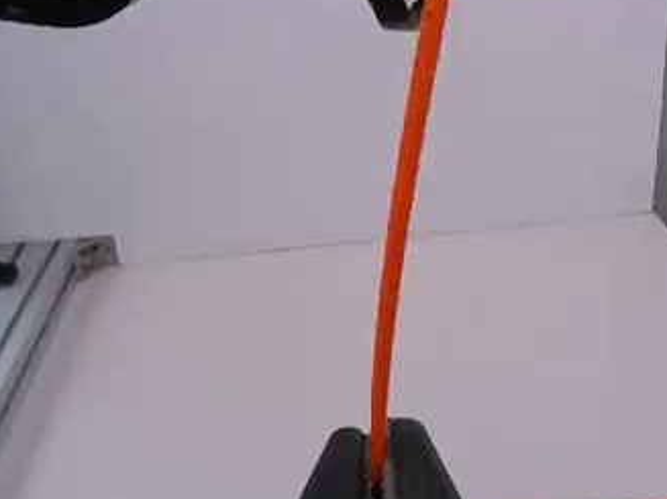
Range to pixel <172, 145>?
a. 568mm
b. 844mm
b
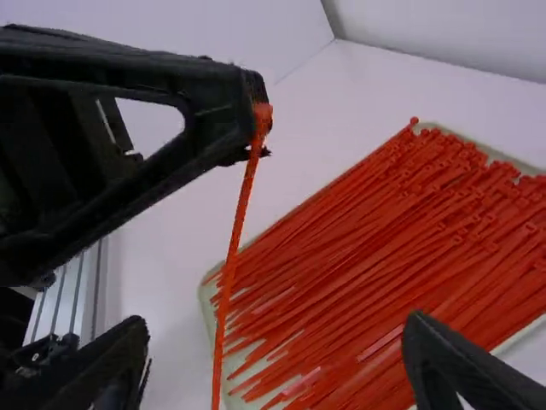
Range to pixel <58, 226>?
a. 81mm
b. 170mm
a
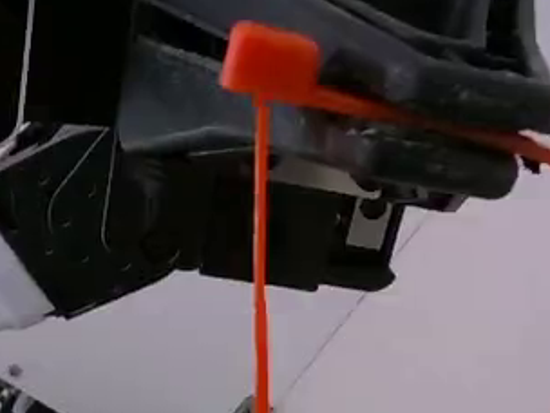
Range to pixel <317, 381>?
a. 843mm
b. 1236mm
a
